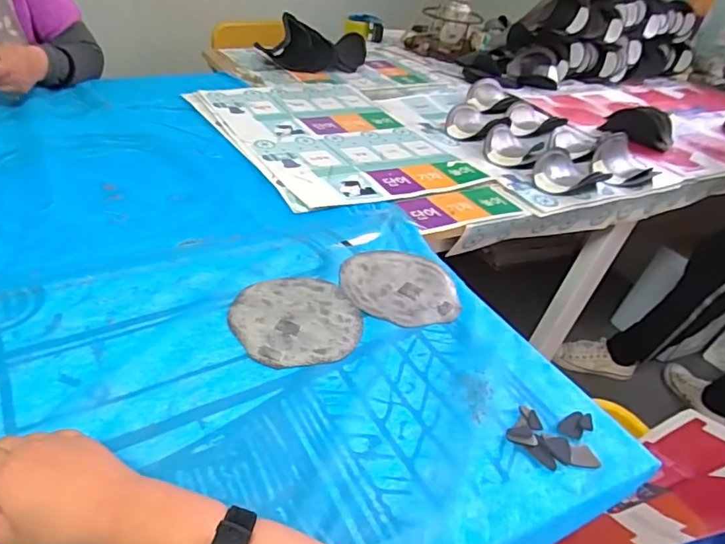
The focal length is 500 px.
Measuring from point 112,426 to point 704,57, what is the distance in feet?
8.795

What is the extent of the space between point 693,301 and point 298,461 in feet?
5.249

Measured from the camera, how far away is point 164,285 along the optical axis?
59.2 cm

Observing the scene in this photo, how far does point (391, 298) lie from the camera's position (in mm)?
646

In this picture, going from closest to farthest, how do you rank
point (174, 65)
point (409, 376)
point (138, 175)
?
1. point (409, 376)
2. point (138, 175)
3. point (174, 65)

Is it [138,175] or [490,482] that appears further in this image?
[138,175]

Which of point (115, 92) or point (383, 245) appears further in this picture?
point (115, 92)

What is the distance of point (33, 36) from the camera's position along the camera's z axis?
1.170m

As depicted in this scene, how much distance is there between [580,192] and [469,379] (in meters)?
0.653

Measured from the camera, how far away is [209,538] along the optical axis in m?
0.289

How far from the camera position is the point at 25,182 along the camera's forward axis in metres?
0.745

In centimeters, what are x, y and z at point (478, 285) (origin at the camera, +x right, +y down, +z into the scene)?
(51.8, 7.2, 240.7)

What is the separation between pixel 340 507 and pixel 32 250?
51.3cm

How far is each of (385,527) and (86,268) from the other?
18.25 inches

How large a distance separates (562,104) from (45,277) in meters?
1.584

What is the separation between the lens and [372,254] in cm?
72.4

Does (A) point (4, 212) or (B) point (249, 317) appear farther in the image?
(A) point (4, 212)

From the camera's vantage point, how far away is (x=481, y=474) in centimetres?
45.3

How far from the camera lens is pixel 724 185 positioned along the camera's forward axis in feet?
4.476

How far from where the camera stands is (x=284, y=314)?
0.586 m

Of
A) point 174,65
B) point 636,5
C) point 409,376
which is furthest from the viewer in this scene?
point 174,65

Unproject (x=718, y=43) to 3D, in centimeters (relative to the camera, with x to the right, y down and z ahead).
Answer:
(136.9, -87.3, 228.2)

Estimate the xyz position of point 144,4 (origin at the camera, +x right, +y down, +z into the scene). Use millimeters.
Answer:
(-931, -1125, 2153)
